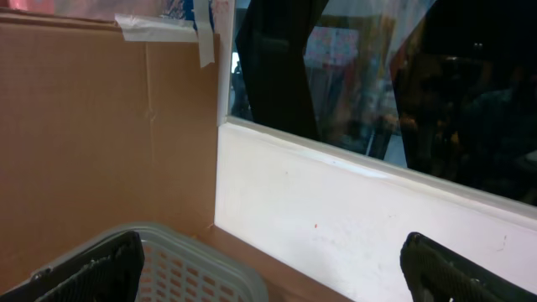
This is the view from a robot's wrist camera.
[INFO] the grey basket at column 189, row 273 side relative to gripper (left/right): left
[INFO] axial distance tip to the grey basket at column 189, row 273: 24 centimetres
